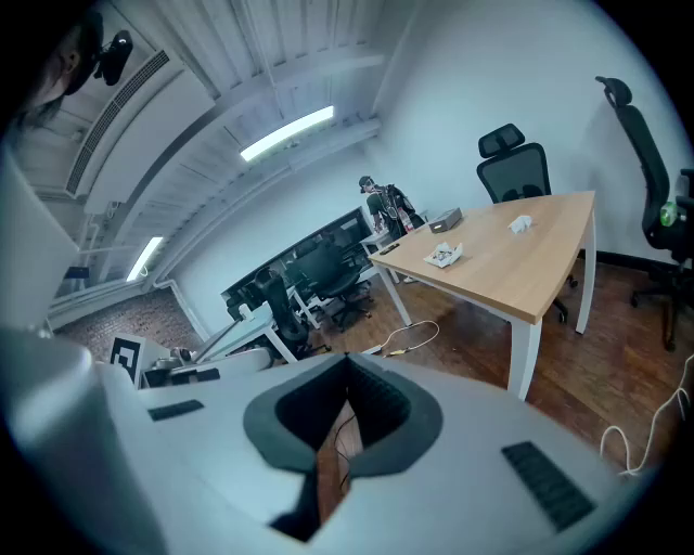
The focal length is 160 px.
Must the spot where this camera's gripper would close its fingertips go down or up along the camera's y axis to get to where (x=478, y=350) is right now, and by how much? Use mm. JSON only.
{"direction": "down", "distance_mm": 426}

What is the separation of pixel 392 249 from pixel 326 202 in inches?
96.95

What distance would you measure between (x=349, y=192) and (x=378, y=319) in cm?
256.3

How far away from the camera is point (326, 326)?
230.9 centimetres

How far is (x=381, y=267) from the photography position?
132.4 centimetres

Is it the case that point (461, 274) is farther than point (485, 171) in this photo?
No

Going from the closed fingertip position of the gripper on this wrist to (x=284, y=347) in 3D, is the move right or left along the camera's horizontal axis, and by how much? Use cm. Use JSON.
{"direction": "left", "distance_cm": 51.0}

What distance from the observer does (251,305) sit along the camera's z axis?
9.257 feet

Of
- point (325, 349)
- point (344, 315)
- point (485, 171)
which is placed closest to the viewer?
point (485, 171)

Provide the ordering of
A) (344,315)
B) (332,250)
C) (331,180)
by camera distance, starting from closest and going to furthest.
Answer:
(344,315), (332,250), (331,180)

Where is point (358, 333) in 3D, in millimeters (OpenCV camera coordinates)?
(131, 647, 1775)

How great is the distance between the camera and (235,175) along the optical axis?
2.326 meters

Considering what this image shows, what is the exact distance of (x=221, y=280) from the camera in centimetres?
299.5

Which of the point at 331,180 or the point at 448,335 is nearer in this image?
the point at 448,335

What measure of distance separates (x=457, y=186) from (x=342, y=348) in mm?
2336

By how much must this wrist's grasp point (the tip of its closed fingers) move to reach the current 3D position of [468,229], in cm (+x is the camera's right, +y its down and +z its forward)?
(58.8, -27.4, 55.2)

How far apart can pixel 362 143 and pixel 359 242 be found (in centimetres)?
209.2

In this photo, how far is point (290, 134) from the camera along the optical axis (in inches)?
60.96

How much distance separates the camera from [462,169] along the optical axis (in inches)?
56.94

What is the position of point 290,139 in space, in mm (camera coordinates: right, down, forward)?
(-791, -1909, 1836)

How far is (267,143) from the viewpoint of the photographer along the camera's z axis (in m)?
1.472

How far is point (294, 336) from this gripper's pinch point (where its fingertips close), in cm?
148.4

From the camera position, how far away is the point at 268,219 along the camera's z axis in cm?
297.0

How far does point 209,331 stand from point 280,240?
273.9 cm

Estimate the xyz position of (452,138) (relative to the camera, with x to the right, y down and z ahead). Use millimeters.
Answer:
(1177, -1528, 1308)

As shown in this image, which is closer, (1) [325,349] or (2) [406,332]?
(2) [406,332]

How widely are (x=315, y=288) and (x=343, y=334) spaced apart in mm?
656
